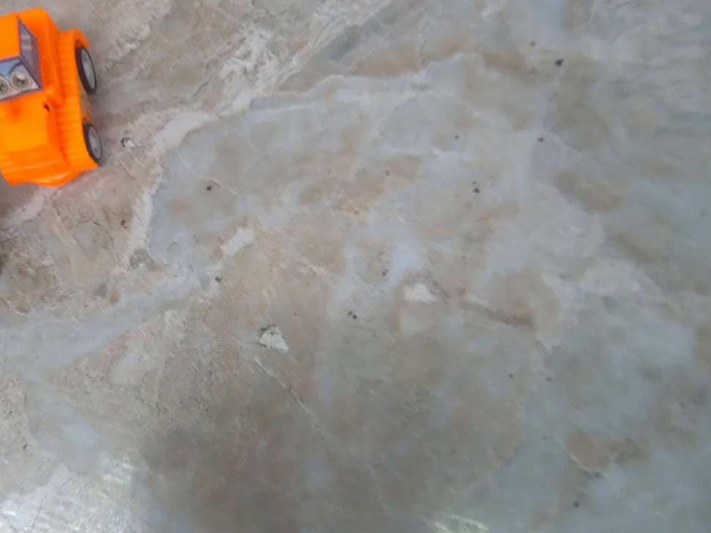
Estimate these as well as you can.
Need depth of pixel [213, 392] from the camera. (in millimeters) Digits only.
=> 138
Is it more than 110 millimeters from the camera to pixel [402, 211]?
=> yes
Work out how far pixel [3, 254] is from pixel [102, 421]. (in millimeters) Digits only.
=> 61
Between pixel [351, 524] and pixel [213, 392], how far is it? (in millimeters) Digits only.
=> 52
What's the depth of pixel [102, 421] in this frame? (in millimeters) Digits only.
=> 133
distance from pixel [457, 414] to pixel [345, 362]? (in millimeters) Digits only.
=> 33
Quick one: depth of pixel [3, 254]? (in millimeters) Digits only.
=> 136
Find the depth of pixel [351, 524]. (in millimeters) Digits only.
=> 138
